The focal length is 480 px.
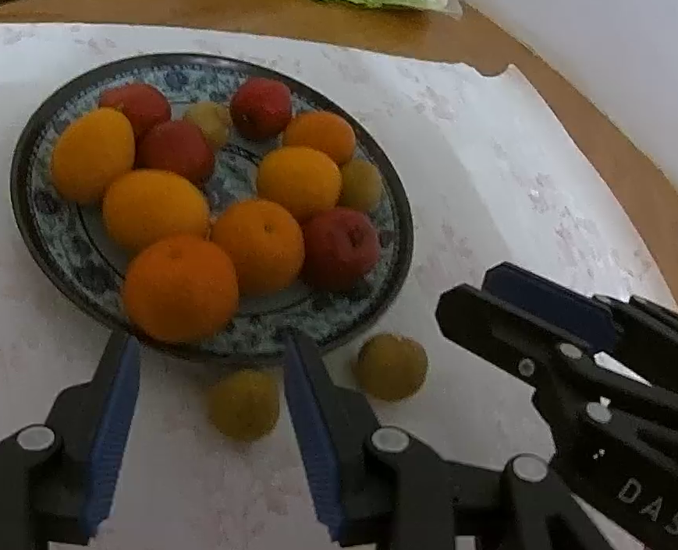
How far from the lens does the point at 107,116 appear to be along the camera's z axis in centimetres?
15.3

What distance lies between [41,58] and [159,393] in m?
0.207

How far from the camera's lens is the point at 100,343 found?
0.147 metres

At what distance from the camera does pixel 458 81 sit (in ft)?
1.227

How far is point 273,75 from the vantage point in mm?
243

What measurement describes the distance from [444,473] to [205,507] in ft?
0.297

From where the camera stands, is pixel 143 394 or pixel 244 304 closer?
pixel 143 394

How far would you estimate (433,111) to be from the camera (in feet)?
1.071

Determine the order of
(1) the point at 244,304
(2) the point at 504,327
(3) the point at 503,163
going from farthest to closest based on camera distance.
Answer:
(3) the point at 503,163
(1) the point at 244,304
(2) the point at 504,327

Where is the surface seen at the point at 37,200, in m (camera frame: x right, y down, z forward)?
(-0.111, -0.027, 0.150)

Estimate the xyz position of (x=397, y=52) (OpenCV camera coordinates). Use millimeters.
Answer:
(59, -186, 378)

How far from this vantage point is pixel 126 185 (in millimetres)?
147

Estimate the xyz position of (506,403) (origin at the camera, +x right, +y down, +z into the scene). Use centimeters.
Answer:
(8.1, 6.0, 21.0)

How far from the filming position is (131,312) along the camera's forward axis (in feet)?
0.436

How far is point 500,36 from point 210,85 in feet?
1.552

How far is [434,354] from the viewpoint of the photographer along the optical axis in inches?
8.17

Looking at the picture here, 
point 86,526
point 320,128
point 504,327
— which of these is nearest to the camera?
point 86,526

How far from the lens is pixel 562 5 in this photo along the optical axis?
0.509 meters

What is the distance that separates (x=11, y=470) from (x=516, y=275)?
6.55 inches

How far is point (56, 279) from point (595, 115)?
619 mm

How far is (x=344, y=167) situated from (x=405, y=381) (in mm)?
97

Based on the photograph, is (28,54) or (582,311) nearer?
(582,311)
